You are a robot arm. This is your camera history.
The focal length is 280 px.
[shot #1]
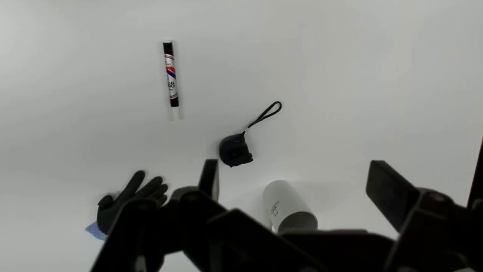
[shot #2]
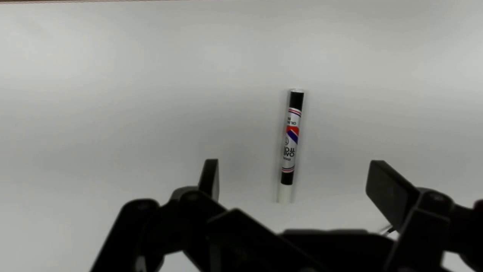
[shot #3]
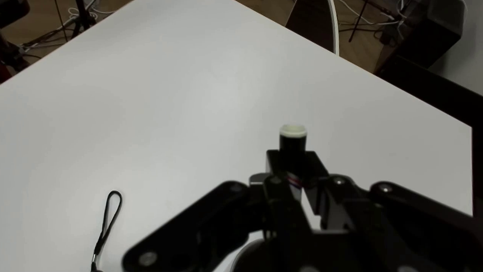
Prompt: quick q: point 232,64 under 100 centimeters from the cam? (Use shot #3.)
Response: yes

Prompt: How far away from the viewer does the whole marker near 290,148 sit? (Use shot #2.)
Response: Maybe 33.9 centimeters.

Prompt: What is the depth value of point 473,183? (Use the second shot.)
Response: Approximately 36.4 centimeters.

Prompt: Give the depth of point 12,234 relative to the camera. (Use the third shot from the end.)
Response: Approximately 56.8 centimeters.

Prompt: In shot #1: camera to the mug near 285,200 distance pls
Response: That's 56.1 centimeters.

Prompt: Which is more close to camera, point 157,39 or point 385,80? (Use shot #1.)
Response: Point 157,39 is the nearer one.

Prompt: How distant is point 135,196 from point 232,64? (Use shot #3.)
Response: About 32.1 centimeters, straight-line.

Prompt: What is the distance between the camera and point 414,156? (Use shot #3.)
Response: Estimated at 56.3 centimeters.

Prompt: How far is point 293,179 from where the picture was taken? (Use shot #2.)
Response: The depth is 35.1 centimeters.

